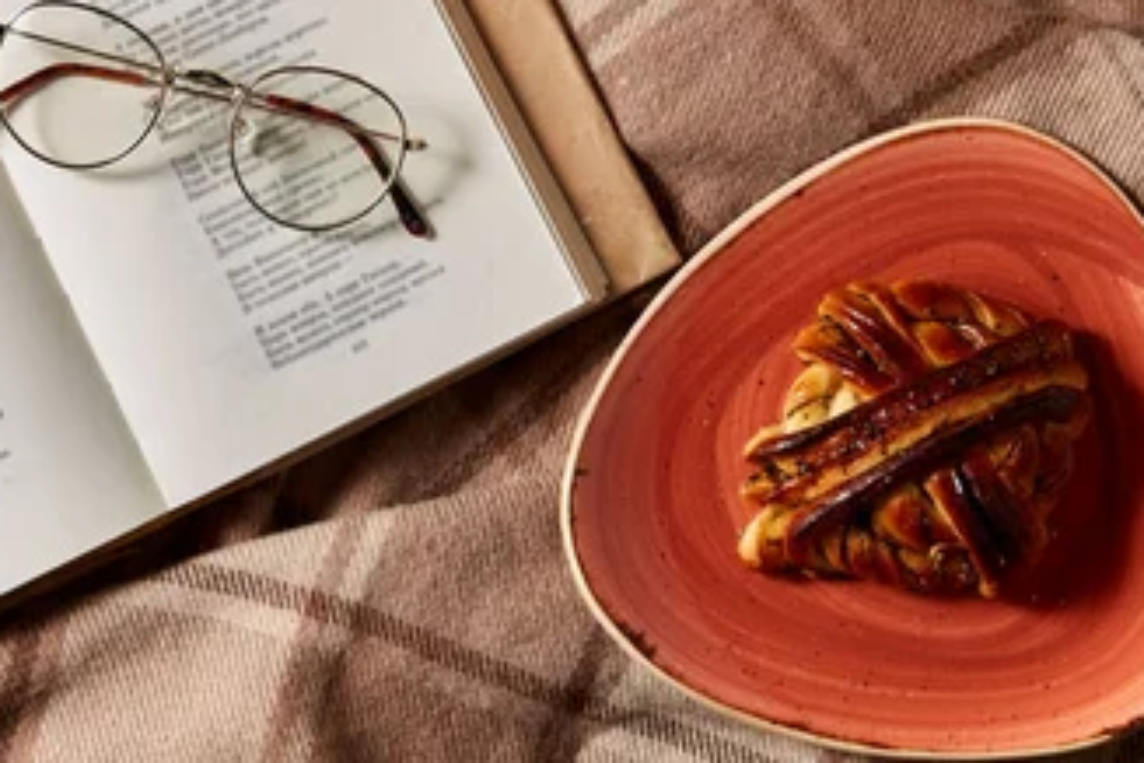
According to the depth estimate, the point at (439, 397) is 37.8 inches from the camera.
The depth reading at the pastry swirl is 34.8 inches.
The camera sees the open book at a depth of 37.1 inches.
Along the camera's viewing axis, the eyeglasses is 37.2 inches out.
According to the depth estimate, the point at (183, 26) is 37.4 inches from the camera.
